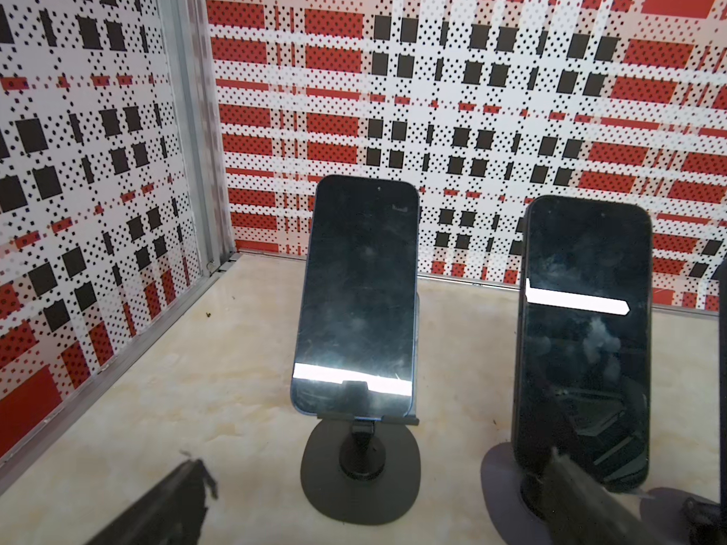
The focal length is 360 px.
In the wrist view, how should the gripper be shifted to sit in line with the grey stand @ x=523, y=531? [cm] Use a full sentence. To point right at the grey stand @ x=523, y=531, I need to shift 9.4 centimetres to the right and 14.3 centimetres down.
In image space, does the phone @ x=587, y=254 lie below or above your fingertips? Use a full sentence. The phone @ x=587, y=254 appears above the fingertips in the picture.
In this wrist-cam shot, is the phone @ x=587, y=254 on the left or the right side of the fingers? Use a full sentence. For alignment with the phone @ x=587, y=254, the direction of travel is right.
